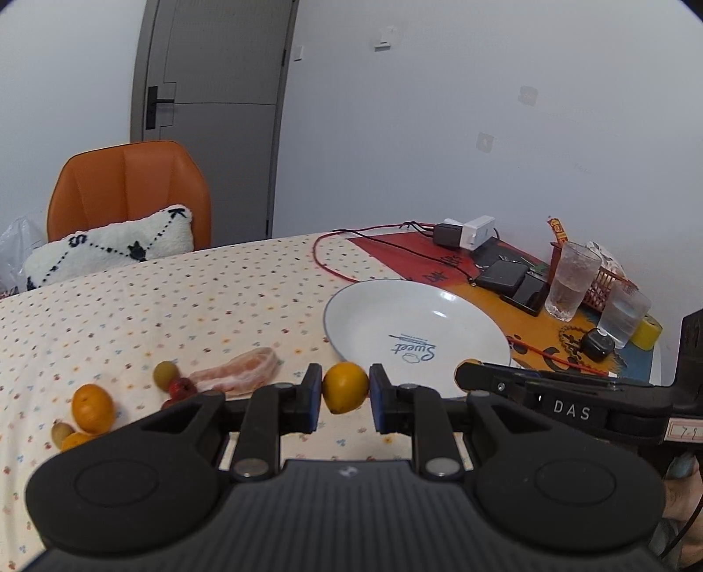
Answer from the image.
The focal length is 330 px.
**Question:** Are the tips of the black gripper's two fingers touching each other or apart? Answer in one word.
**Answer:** Apart

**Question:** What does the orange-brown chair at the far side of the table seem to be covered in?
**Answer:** It seems to be covered in leather or a leather-like material.

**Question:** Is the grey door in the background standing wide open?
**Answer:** No, it is shut.

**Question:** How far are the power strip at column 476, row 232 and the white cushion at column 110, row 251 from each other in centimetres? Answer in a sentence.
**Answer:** They're about 81.8 centimeters apart.

